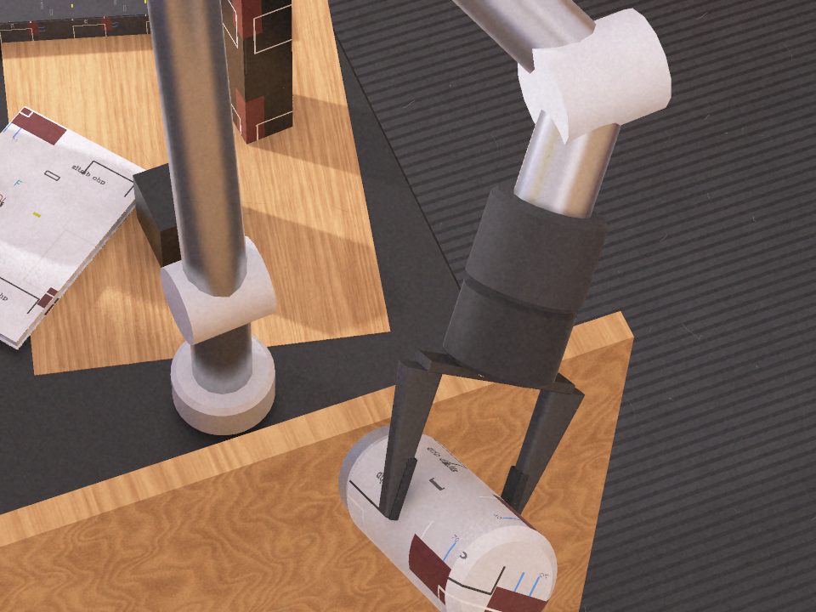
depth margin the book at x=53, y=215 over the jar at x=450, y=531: 0.56 metres
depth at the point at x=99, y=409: 1.82 metres
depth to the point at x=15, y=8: 1.98 metres
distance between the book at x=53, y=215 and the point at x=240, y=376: 0.22 metres
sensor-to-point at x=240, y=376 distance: 1.78 metres
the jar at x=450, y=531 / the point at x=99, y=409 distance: 0.55 metres
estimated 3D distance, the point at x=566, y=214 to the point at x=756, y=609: 1.23 metres
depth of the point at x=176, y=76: 1.52 metres
